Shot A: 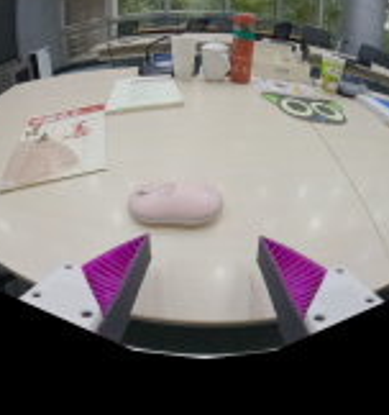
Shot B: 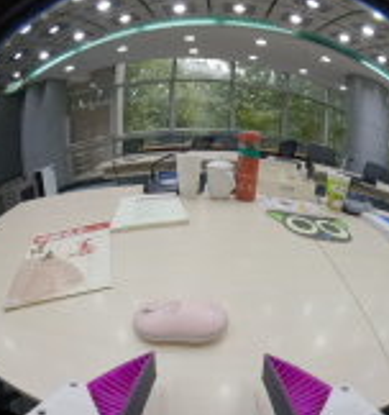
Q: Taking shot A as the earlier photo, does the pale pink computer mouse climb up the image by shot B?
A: No.
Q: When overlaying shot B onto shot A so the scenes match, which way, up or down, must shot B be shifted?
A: Up.
